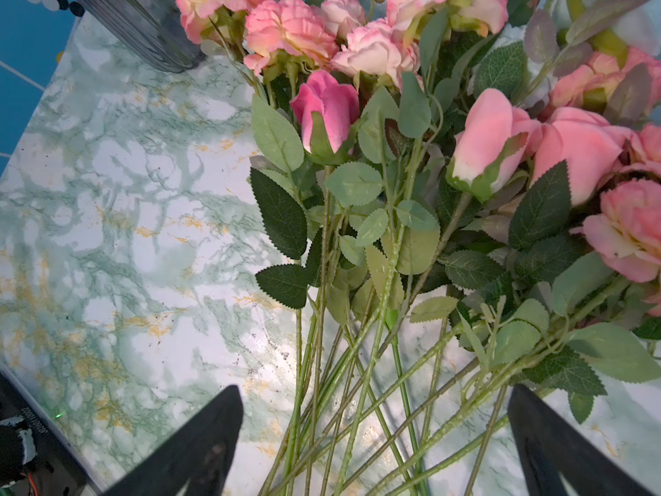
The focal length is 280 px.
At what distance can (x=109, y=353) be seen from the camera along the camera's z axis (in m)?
0.360

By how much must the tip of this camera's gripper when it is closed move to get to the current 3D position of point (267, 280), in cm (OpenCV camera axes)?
(-5.4, -2.9, 9.7)

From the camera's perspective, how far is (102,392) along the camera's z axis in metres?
0.359

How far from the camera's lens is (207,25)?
0.239m

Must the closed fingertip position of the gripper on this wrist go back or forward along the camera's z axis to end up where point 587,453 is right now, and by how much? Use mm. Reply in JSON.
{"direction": "back", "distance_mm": 39}

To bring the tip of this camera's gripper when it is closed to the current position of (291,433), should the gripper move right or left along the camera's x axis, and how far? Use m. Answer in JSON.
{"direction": "left", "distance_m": 0.047}

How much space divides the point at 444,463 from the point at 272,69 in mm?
342

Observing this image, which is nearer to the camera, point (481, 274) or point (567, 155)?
point (567, 155)

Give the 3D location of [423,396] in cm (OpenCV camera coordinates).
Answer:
(8.7, 12.7, 24.7)

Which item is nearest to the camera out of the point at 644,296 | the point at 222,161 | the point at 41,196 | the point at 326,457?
the point at 644,296

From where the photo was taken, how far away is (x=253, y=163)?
230 mm

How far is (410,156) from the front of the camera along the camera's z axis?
19.5 centimetres

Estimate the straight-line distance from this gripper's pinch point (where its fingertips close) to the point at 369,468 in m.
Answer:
0.218

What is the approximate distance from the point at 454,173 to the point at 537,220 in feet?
0.201

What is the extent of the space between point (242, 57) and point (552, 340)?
0.317 m

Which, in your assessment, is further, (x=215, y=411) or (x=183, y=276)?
(x=183, y=276)

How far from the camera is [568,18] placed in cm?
15.4

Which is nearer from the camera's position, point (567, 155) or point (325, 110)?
point (567, 155)

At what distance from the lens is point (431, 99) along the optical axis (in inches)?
6.90

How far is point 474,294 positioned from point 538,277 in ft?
0.142

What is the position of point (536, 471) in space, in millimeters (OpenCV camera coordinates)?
(57, 58, 71)

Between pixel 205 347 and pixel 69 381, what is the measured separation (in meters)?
0.186

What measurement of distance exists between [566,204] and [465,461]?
0.217m

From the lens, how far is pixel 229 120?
1.096 feet

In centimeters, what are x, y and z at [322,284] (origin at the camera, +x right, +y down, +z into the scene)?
(-0.4, 2.8, 23.4)

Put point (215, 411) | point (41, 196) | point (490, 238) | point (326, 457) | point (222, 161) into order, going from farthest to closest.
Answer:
point (41, 196), point (222, 161), point (326, 457), point (490, 238), point (215, 411)

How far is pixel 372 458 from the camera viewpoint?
0.251 meters
